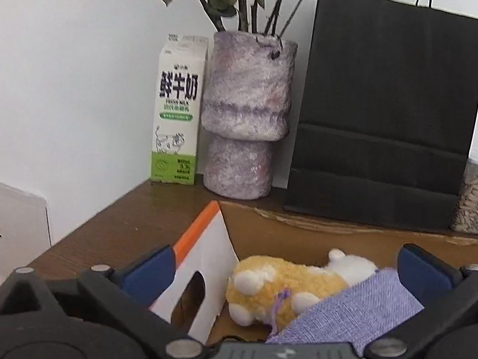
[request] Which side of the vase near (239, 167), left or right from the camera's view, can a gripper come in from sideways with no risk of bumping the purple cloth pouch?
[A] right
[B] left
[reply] [B] left
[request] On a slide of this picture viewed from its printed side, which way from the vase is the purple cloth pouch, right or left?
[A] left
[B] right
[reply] [B] right
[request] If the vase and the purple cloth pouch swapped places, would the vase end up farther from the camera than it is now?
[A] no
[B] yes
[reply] [A] no
